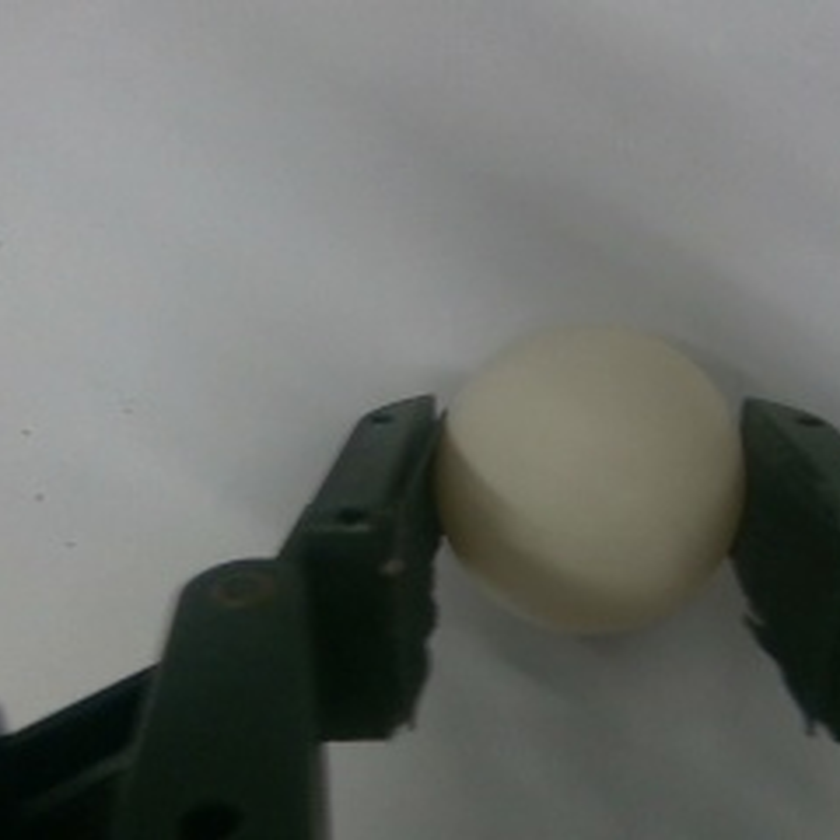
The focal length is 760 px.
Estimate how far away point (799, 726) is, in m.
0.12
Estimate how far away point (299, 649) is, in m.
0.06
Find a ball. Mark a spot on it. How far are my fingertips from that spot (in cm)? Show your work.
Where the fingertips would meet: at (569, 477), depth: about 11.2 cm
Ball: at (589, 449), depth: about 8.4 cm
Ahead = object depth - fingertip depth = 8.4 - 11.2 = -2.8 cm
Right of the fingertips: about 0.0 cm
Down from the fingertips: about -0.5 cm
Distance = sqrt(ahead^2 + right^2 + down^2) = sqrt((-2.8)^2 + 0.0^2 + (-0.5)^2) = 2.8 cm
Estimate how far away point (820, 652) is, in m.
0.07
